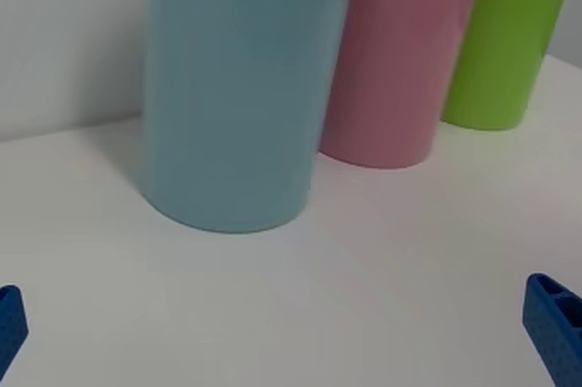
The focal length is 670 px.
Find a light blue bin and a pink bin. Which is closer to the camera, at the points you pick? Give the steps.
Light blue bin: pixel (241, 46), depth ≈ 46.9 cm
Pink bin: pixel (411, 0), depth ≈ 59.4 cm
Compare the depths: 46.9 < 59.4
Closer: light blue bin
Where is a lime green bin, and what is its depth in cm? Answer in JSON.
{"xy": [520, 0], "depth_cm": 71.0}
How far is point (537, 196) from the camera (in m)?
0.663
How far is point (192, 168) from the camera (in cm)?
51.8
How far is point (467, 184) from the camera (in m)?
0.666
